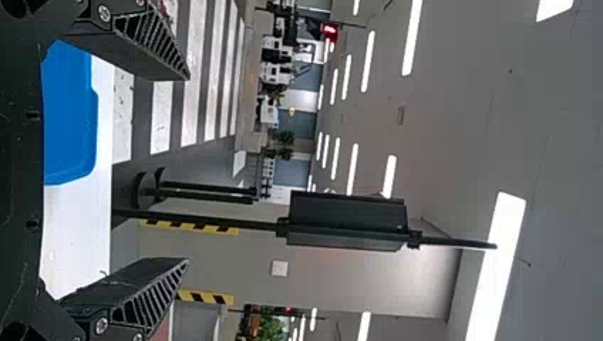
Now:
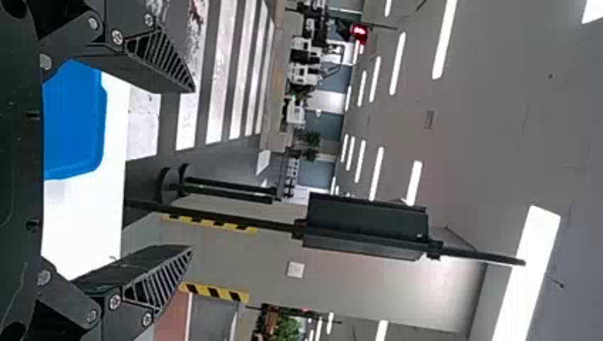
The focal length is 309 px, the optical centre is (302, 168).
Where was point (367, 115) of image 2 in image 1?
[340, 113]
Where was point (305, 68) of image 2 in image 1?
[276, 68]
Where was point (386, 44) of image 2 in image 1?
[356, 42]
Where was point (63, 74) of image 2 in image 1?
[53, 77]
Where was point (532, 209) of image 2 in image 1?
[500, 196]
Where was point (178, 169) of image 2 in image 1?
[154, 174]
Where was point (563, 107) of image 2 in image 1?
[524, 99]
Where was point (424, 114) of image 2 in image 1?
[395, 110]
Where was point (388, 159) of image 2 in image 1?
[363, 155]
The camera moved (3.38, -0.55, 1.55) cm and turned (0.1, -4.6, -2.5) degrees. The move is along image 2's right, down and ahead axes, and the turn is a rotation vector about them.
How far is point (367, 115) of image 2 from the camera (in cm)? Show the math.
Same point in image 1: (340, 113)
Lens distortion: small
Corrected for the turn = (340, 113) rotated by (-0.1, 4.6, 2.5) degrees = (368, 115)
Parallax in x = 368 − 367 = 1 px, too small to triangulate
Depth ≈ 755.7 cm
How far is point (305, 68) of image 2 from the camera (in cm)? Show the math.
Same point in image 1: (276, 68)
Lens distortion: small
Corrected for the turn = (276, 68) rotated by (-0.1, 4.6, 2.5) degrees = (305, 68)
Parallax in x = 305 − 305 = 0 px, too small to triangulate
Depth ≈ 713.8 cm
